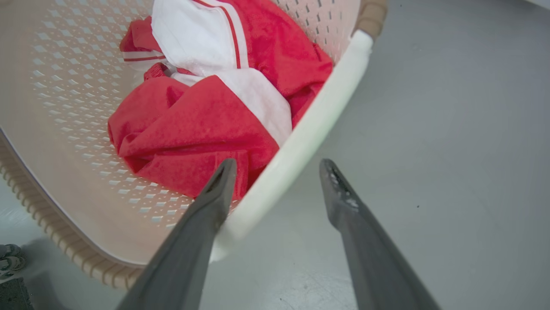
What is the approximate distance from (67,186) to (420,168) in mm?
345

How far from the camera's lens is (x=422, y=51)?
0.814ft

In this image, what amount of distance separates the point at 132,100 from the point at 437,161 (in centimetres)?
35.1

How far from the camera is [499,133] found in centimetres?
23.2

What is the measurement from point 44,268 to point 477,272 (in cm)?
64.9

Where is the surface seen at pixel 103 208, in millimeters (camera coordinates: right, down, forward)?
(-131, 44, 159)

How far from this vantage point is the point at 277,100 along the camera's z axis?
209 mm

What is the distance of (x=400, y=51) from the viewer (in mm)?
252

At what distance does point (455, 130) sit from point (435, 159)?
4.1cm

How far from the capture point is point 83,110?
24.5 centimetres

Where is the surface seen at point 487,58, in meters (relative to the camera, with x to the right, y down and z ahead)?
(0.252, -0.110, 0.236)

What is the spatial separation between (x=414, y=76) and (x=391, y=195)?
14.5 cm

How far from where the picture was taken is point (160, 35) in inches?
9.77

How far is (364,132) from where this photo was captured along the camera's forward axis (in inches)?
10.15

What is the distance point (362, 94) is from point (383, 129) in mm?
50

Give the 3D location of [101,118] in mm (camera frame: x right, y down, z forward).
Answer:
(-213, -41, 254)

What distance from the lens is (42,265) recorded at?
1.129 feet

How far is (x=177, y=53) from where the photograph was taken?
0.785ft
